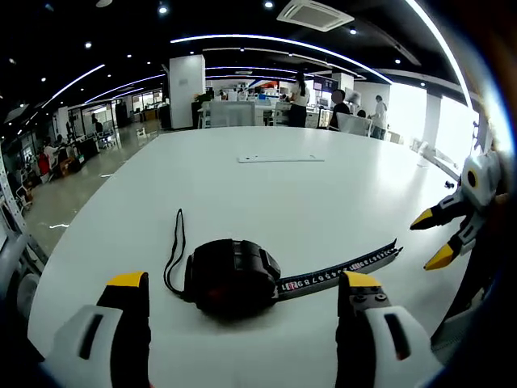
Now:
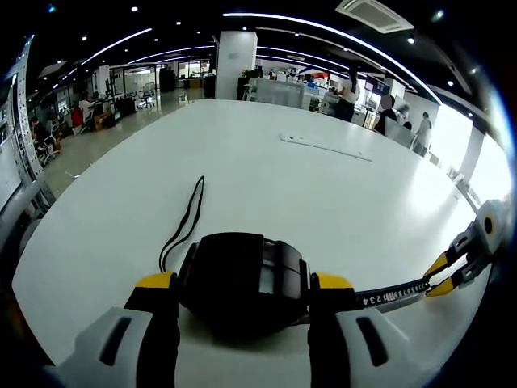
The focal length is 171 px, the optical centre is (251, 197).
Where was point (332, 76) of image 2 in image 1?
[281, 83]
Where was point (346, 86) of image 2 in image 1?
[295, 91]
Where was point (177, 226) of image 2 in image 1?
[170, 253]
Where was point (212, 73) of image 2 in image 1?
[166, 102]
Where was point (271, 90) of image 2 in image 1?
[224, 110]
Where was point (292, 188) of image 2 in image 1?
[255, 202]
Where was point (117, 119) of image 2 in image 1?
[82, 162]
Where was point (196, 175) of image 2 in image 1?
[174, 210]
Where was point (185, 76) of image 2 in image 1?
[140, 109]
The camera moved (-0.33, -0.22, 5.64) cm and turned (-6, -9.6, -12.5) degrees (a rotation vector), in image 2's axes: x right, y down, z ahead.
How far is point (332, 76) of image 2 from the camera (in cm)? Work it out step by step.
In image 1: (281, 83)
Lens distortion: too large to triangulate
Estimated depth ≈ 450.1 cm
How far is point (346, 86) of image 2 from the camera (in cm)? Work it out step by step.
In image 1: (295, 91)
Lens distortion: too large to triangulate
Estimated depth ≈ 208.9 cm
